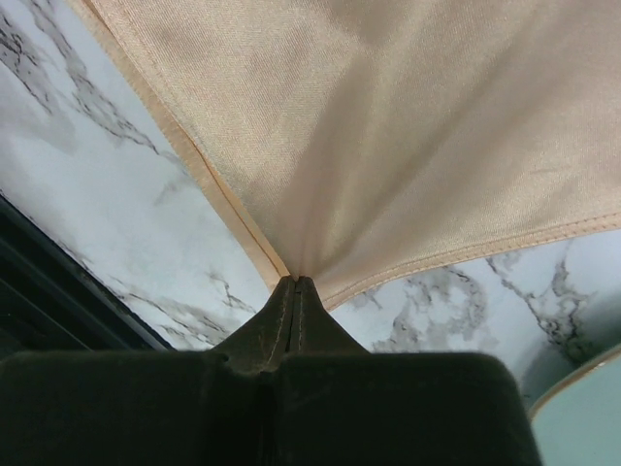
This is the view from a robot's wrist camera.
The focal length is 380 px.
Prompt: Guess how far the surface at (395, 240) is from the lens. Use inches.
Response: about 6.2 in

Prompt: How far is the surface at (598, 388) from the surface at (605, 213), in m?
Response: about 0.090 m

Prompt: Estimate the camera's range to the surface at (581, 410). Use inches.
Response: about 7.4 in

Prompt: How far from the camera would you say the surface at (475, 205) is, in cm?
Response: about 14.8 cm

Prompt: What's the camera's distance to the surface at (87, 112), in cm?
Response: about 14.1 cm

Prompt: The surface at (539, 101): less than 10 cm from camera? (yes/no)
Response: no

